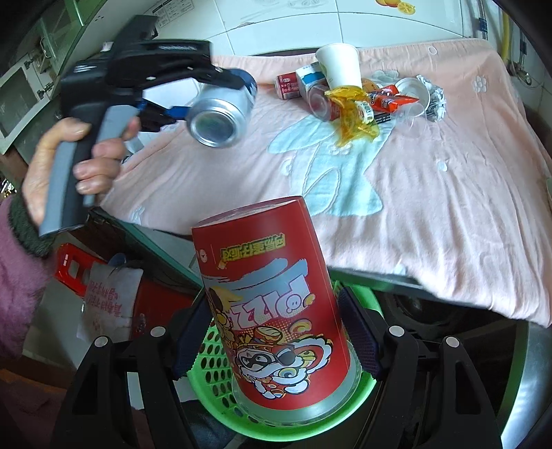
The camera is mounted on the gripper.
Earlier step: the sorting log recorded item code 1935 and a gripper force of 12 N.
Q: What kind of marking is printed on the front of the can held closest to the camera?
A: A cartoon character and lettering
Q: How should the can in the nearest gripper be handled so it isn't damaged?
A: Grip it gently around its sides so the thin metal doesn't get crushed.
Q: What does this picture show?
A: A black gripper holds a red printed can above a green basket, while a person's hand works another gripper holding a silvery can beside a cloth-covered table with cups and wrappers on it.
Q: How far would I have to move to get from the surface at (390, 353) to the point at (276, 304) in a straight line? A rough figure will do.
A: Best guess: 52 millimetres.
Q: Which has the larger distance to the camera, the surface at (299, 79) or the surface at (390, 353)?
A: I'd go with the surface at (299, 79).
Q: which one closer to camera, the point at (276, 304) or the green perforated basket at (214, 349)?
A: Closer: the point at (276, 304)
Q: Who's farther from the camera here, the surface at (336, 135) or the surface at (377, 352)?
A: The surface at (336, 135) is more distant.
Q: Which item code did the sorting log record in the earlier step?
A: The sorting log recorded item code 1935.
